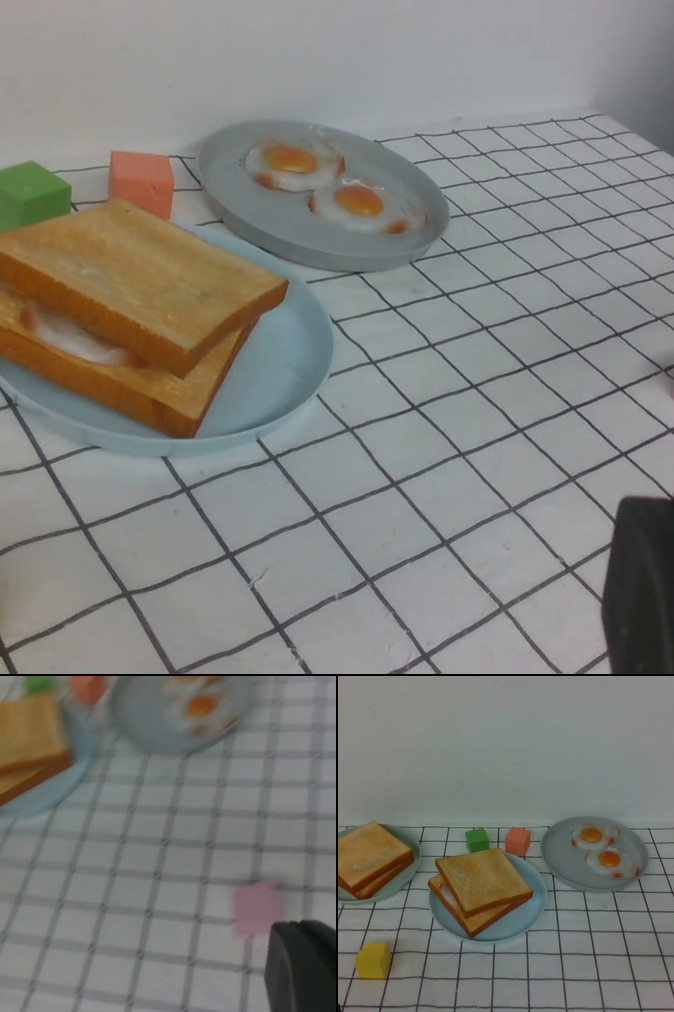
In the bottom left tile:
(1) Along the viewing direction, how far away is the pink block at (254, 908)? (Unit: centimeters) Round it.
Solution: It's about 37 cm away.
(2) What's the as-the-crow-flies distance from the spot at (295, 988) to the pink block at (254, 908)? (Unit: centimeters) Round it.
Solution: Best guess: 29 cm.
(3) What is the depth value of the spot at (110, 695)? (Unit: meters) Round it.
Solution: 0.57 m, roughly.
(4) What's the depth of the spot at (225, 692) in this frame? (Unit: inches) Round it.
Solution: I'd say 22 in.
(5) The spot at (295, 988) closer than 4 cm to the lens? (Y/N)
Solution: N
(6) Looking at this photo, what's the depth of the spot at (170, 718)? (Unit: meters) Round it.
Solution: It's about 0.55 m away.
